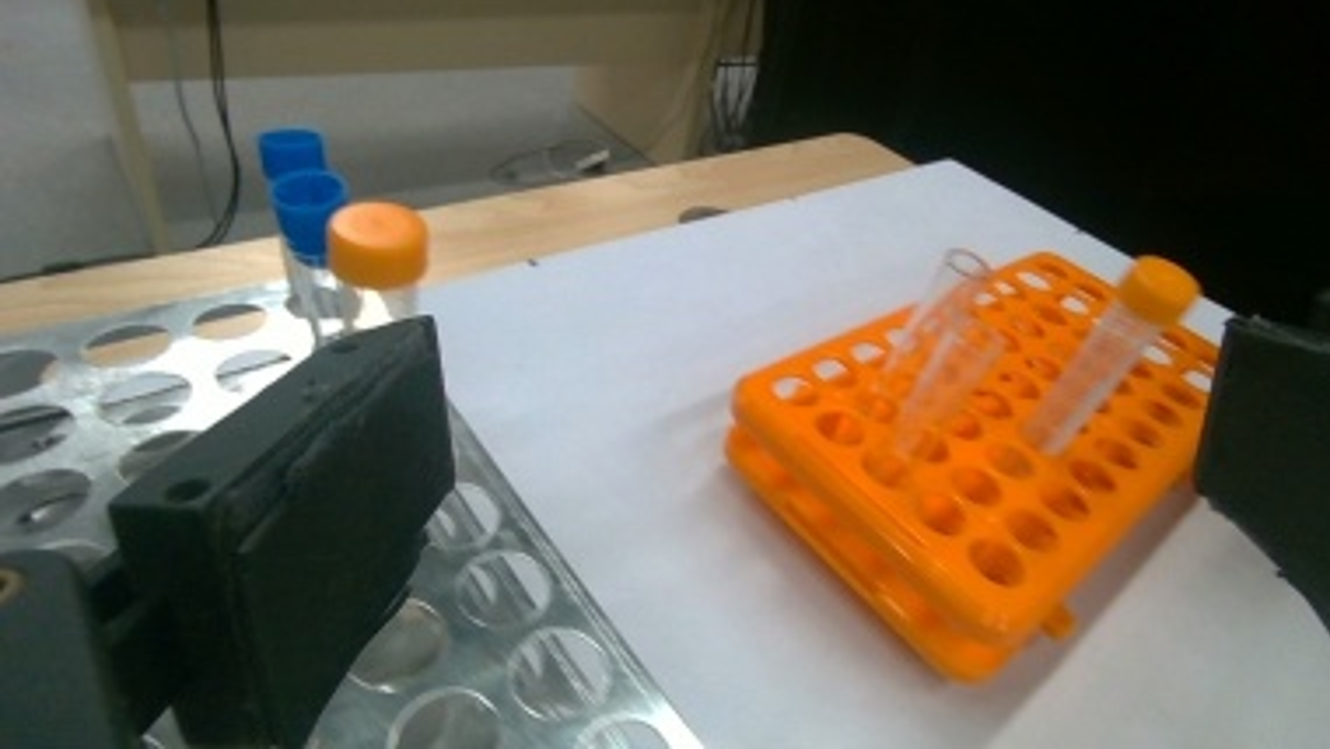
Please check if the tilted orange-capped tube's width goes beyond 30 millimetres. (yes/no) No.
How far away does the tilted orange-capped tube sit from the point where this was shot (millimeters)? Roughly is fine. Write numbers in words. Two hundred forty-three millimetres.
